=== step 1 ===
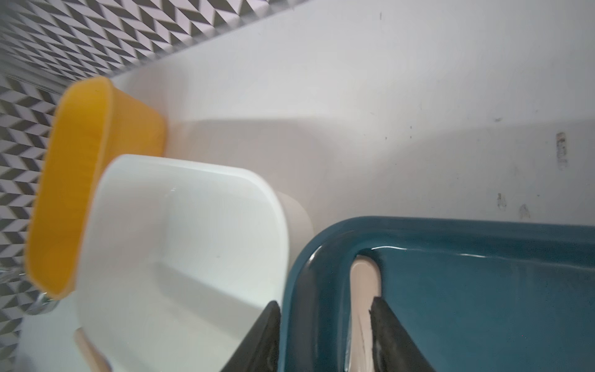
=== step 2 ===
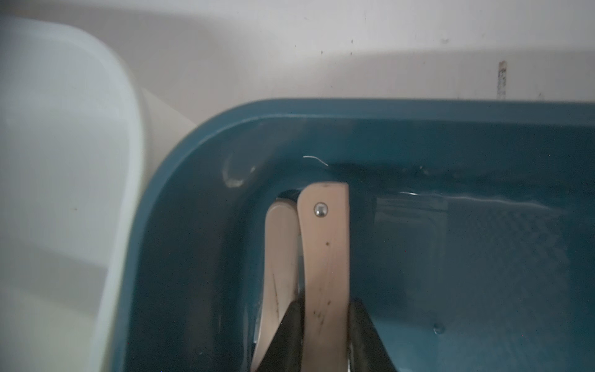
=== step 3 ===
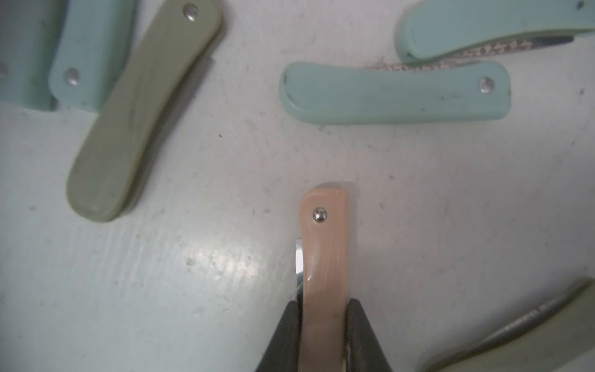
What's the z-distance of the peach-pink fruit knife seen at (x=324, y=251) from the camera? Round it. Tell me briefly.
Somewhere near 0.08 meters.
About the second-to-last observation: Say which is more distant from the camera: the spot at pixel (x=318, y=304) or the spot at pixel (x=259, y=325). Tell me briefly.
Looks like the spot at pixel (x=259, y=325).
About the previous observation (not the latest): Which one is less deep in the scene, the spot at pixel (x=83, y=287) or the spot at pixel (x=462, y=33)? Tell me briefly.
That would be the spot at pixel (x=462, y=33).
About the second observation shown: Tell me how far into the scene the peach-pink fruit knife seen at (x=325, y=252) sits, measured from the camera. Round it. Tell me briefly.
Somewhere near 0.09 meters.
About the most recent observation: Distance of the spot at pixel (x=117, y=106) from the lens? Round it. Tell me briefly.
0.09 meters.
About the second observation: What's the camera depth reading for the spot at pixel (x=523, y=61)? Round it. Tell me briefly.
The depth is 0.11 meters.
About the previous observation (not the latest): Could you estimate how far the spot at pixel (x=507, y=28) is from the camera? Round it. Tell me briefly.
Roughly 0.12 meters.
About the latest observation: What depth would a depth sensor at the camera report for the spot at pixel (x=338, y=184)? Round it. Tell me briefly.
Estimated at 0.10 meters.
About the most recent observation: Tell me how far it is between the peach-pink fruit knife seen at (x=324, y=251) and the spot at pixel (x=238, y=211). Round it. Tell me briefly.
Roughly 0.04 meters.
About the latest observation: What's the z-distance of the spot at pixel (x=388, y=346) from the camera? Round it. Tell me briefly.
Maybe 0.10 meters.
